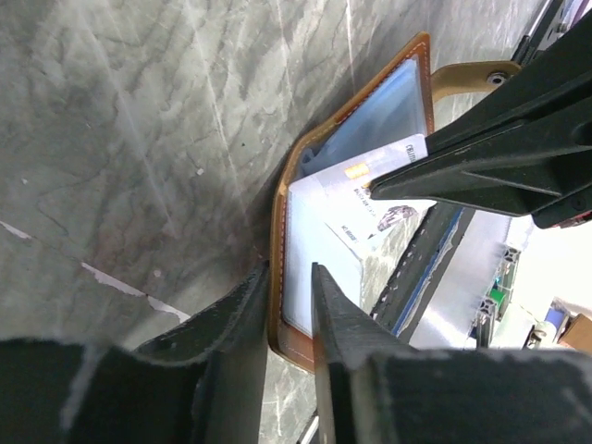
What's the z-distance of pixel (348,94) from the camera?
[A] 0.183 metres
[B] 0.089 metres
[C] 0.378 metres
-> [A] 0.183 metres
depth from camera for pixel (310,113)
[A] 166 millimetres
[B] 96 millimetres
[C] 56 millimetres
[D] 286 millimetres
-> [A] 166 millimetres
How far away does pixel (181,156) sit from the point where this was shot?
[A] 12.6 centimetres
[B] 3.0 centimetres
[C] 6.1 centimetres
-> [A] 12.6 centimetres
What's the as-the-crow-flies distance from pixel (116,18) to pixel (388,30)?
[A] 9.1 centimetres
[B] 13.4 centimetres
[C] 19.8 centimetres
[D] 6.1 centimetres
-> [B] 13.4 centimetres
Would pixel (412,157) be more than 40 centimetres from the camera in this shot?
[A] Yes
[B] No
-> [B] No
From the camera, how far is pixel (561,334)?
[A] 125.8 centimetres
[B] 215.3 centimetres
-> [B] 215.3 centimetres
